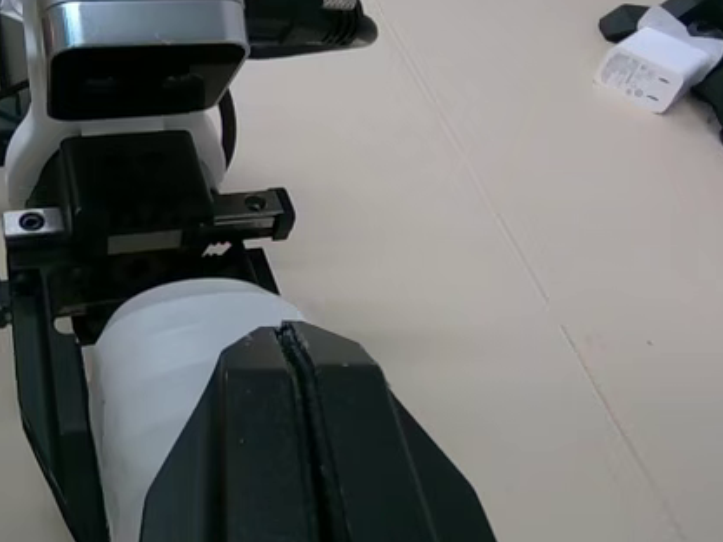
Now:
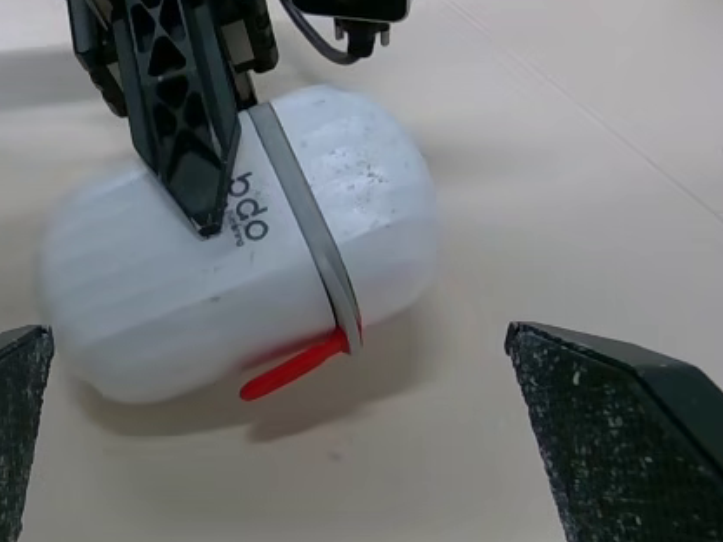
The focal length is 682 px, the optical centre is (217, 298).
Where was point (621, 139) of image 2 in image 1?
[551, 305]
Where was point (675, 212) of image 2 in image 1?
[577, 406]
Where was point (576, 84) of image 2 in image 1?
[527, 225]
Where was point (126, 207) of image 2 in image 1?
moved
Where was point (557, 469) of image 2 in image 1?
on the gripper
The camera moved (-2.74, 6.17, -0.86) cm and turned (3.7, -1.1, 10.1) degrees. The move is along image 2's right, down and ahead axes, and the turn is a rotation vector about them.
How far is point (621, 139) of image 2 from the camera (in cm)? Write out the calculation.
In image 1: (551, 305)
Lens distortion: small
Corrected for the turn = (551, 305) rotated by (-3.7, 1.1, -10.1) degrees = (567, 289)
Shift in y = 289 − 139 = 150 px
Pixels from centre = 289 − 298 = -9 px
Depth = (focal length × move down − pixels from centre × move ahead) ÷ shift = (682 × 6.17 − (-9) × (-0.86)) ÷ 150 = (4207.94 − 7.74) ÷ 150 = 4200.2 ÷ 150 = 28.0 cm
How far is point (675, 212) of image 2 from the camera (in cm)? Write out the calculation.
In image 1: (577, 406)
Lens distortion: small
Corrected for the turn = (577, 406) rotated by (-3.7, 1.1, -10.1) degrees = (615, 385)
Shift in y = 385 − 212 = 173 px
Pixels from centre = 385 − 298 = 87 px
Depth = (focal length × move down − pixels from centre × move ahead) ÷ shift = (682 × 6.17 − 87 × (-0.86)) ÷ 173 = (4207.94 − (-74.82)) ÷ 173 = 4282.76 ÷ 173 = 24.8 cm
